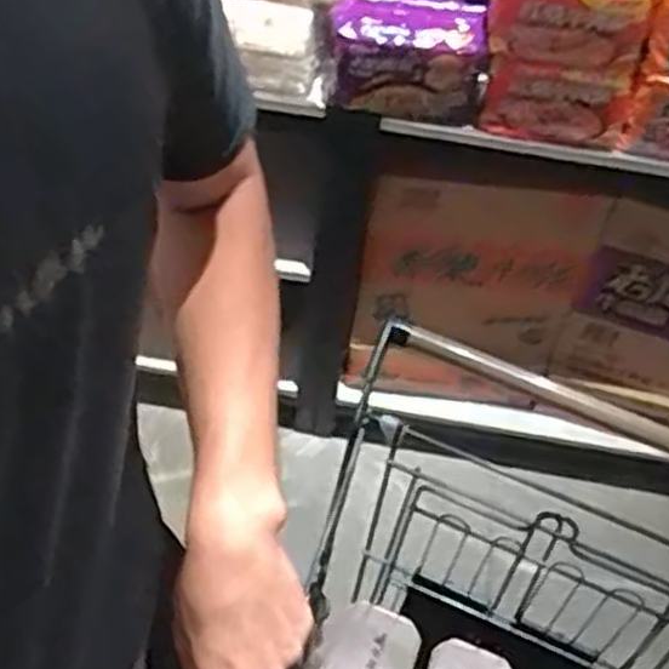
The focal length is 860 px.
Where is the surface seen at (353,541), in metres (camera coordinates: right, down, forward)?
(0.022, 0.238, 0.997)

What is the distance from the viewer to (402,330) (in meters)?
0.914

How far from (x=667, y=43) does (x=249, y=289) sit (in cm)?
77.0

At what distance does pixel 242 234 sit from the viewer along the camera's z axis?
0.547 meters

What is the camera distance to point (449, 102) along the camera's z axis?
1178mm

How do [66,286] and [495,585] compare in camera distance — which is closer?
[66,286]

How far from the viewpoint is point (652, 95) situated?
1109mm

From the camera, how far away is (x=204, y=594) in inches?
19.25

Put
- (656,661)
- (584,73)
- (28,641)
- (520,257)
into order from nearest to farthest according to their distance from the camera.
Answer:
(28,641), (656,661), (584,73), (520,257)

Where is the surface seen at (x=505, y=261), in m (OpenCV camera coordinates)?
(0.287, -0.123, 1.443)

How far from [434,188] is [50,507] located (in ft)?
3.256

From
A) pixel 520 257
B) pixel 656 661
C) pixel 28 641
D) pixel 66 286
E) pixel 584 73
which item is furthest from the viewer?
pixel 520 257

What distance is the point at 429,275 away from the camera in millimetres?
1495

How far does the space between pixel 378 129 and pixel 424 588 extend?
62.5cm

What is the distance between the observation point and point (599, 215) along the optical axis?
52.00 inches

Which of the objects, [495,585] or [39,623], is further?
[495,585]

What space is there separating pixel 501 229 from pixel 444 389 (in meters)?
0.347

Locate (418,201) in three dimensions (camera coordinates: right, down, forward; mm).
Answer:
(130, -205, 1328)

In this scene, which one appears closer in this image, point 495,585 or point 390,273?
point 495,585

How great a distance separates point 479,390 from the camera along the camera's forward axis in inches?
62.93

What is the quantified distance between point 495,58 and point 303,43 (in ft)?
0.883

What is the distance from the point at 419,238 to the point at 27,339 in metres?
1.149

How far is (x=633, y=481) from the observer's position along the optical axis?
5.228ft
